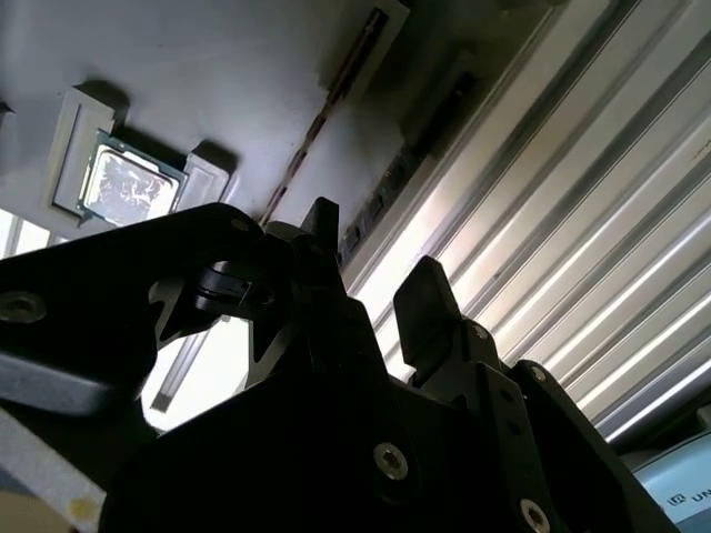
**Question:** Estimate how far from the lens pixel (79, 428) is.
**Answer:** 61 millimeters.

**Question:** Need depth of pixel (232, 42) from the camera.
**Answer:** 161 millimeters.

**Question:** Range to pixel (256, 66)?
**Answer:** 164 millimeters.

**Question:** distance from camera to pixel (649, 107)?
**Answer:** 178 millimeters.

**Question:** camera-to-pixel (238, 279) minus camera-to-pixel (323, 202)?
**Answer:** -39 millimeters.

